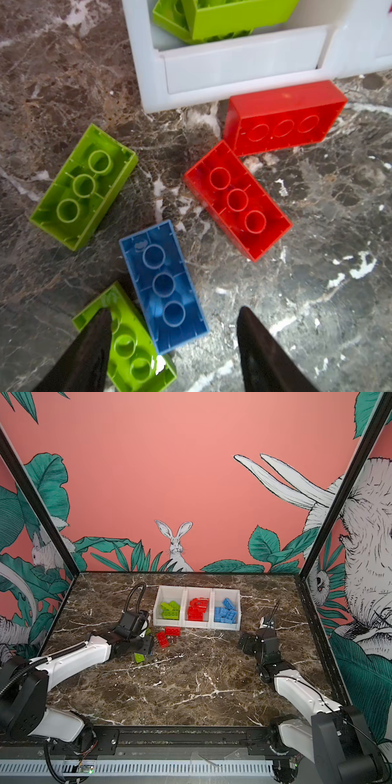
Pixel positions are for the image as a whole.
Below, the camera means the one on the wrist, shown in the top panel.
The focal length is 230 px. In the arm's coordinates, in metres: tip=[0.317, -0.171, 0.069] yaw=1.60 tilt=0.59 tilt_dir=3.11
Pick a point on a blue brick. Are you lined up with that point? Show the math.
Blue brick: at (162, 286)
Where the gripper would land: (167, 294)
Error right in the image ≈ -0.003 m
Error up in the image ≈ 0.004 m
Image right, in the arm's axes = (cos(yaw), sin(yaw)) = (cos(1.60), sin(1.60)) = (-0.029, 1.000)
Image up, in the arm's axes = (-sin(yaw), cos(yaw)) = (-1.000, -0.029)
Move = error right × image right + error up × image up = -0.003 × (-0.029, 1.000) + 0.004 × (-1.000, -0.029) = (-0.004, -0.003) m
Goal = tip + move = (0.317, -0.171) + (-0.004, -0.003) = (0.313, -0.174) m
Length of the move = √((-0.004)² + (-0.003)²) = 0.005 m
Lined up (within 0.02 m)? 0.005 < 0.02, so yes
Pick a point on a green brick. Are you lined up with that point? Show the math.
Green brick: at (85, 187)
Where the gripper would land: (167, 294)
Error right in the image ≈ -0.050 m
Error up in the image ≈ 0.059 m
Image right, in the arm's axes = (cos(yaw), sin(yaw)) = (cos(1.60), sin(1.60)) = (-0.029, 1.000)
Image up, in the arm's axes = (-sin(yaw), cos(yaw)) = (-1.000, -0.029)
Move = error right × image right + error up × image up = -0.050 × (-0.029, 1.000) + 0.059 × (-1.000, -0.029) = (-0.058, -0.052) m
Goal = tip + move = (0.317, -0.171) + (-0.058, -0.052) = (0.259, -0.223) m
Length of the move = √((-0.058)² + (-0.052)²) = 0.078 m
Lined up (within 0.02 m)? 0.078 ≥ 0.02, so no
